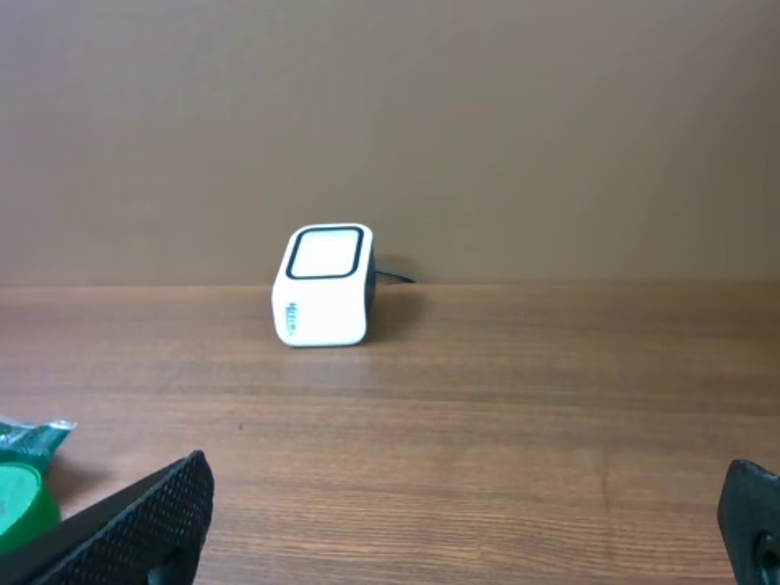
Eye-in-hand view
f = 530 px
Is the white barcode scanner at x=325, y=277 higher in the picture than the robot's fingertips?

yes

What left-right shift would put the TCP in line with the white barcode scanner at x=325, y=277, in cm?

left: 14.0cm

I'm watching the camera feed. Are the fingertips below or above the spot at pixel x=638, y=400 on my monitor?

below

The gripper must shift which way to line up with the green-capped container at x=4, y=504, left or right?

left

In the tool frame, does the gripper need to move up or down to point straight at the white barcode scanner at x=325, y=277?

down

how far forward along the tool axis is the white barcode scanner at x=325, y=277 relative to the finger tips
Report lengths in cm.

40.1cm

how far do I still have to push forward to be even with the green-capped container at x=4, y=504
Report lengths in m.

0.102m

